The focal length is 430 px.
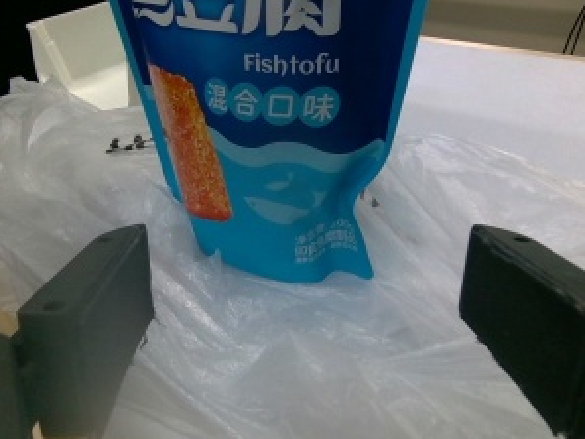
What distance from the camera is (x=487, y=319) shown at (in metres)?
0.09

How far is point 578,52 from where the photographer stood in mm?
1327

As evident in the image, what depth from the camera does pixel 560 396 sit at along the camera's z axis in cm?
7.3

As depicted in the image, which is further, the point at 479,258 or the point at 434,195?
the point at 434,195

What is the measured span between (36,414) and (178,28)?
146mm

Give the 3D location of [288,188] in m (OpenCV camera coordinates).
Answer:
(-0.002, -0.014, 0.190)

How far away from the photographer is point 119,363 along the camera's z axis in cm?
8.0

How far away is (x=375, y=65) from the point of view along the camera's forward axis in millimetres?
157

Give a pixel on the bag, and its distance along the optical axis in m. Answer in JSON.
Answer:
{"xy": [264, 363], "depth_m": 0.197}

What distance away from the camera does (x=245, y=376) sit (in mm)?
193

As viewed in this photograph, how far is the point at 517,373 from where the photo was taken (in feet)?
0.28

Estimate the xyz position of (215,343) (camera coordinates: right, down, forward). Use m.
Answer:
(-0.038, 0.060, 0.206)

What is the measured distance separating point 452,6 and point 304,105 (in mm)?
1577

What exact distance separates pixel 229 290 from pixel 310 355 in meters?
0.06

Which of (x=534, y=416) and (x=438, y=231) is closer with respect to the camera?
(x=534, y=416)

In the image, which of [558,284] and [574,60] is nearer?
[558,284]

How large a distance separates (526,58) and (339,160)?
0.37 m

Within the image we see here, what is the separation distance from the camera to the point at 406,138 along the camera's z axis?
339mm
